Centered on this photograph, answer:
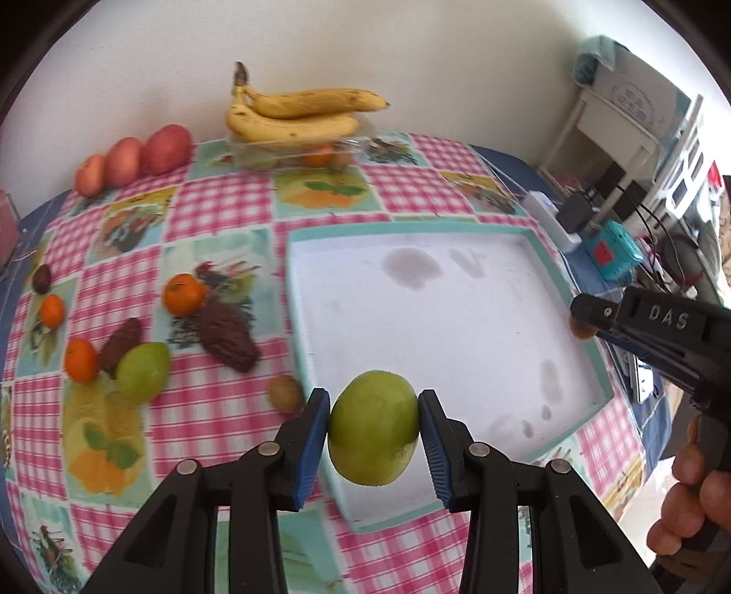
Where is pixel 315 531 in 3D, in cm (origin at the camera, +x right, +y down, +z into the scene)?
(-3.6, 13.9, 14.6)

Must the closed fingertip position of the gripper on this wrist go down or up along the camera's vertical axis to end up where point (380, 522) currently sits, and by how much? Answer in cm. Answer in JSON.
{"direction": "down", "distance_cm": 8.8}

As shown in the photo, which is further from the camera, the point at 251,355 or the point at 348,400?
the point at 251,355

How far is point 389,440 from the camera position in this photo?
98 mm

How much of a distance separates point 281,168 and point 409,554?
414mm

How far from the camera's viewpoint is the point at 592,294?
323 millimetres

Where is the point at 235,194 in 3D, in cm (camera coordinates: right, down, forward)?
(-15.3, -14.5, 26.9)

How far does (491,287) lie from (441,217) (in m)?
0.102

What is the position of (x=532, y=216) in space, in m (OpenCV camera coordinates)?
(0.254, -0.165, 0.363)

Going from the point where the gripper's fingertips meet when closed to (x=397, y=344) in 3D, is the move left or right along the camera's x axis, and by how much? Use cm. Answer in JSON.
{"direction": "right", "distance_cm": 2.2}

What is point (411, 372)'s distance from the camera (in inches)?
8.33

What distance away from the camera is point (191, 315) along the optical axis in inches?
7.90

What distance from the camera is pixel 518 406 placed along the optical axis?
214 mm

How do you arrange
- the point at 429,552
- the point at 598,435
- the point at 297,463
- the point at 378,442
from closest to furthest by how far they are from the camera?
the point at 297,463
the point at 378,442
the point at 429,552
the point at 598,435

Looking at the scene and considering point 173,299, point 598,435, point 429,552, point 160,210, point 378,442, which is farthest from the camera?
point 160,210

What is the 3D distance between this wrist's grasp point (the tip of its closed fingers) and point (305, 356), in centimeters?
8.8

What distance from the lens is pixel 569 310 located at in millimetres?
267

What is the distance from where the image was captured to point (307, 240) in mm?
232

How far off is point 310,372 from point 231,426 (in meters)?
0.071

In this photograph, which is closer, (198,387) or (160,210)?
(198,387)

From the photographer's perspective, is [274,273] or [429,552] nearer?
[429,552]

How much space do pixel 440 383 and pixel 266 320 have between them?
0.146 meters

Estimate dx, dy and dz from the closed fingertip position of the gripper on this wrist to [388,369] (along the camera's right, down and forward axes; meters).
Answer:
(0.014, 0.001, 0.079)

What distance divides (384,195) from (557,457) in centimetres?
33.7

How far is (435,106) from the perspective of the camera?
39.3 centimetres

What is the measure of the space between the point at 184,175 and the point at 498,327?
1.421ft

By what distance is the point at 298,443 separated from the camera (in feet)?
0.256
